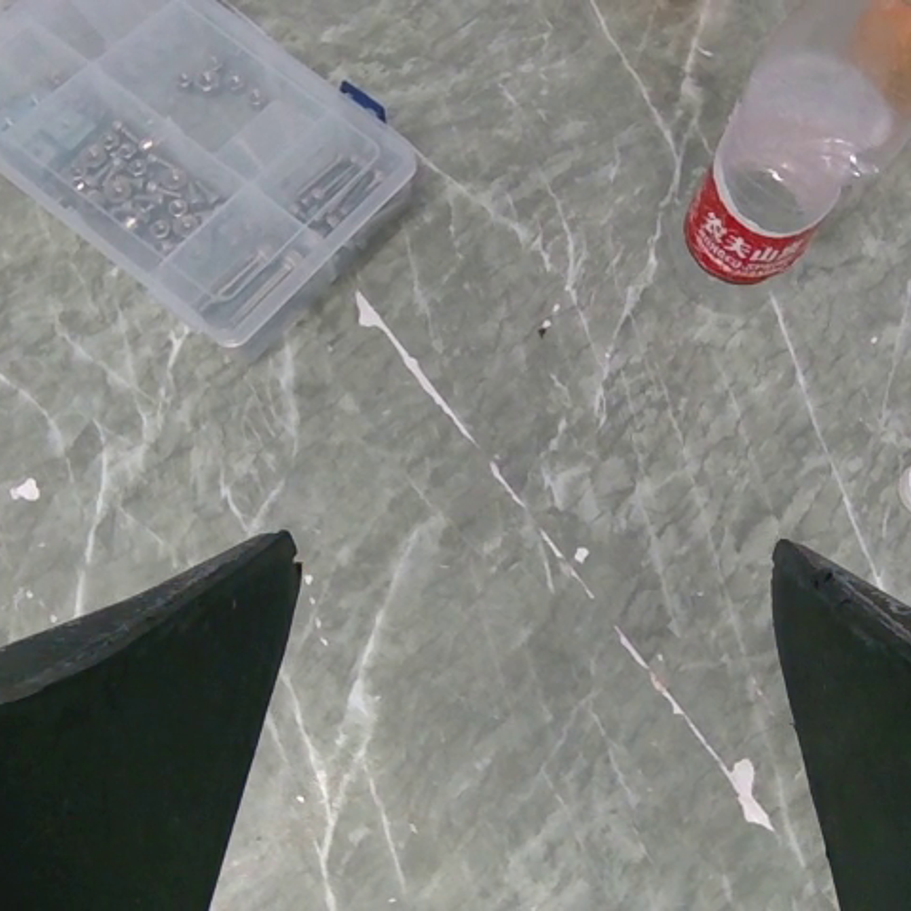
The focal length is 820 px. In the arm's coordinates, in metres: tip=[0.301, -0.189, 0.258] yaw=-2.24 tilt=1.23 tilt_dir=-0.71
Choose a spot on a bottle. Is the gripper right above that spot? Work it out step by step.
Bottle: pixel (849, 74)
Spot straight below the gripper: (493, 673)
Gap right in the image ≈ 0.121 m
Gap up in the image ≈ 0.205 m
Image right, in the arm's axes = (cos(yaw), sin(yaw)) = (cos(-2.24), sin(-2.24)) = (-0.620, -0.784)
Image up, in the arm's axes = (-sin(yaw), cos(yaw)) = (0.784, -0.620)
Move = gap right × image right + gap up × image up = 0.121 × (-0.620, -0.784) + 0.205 × (0.784, -0.620) = (0.086, -0.222) m
New position = tip + move = (0.301, -0.189) + (0.086, -0.222) = (0.387, -0.411) m
Length of the move = √(0.086² + (-0.222)²) = 0.238 m
Lined up (within 0.02 m)? 0.238 ≥ 0.02, so no
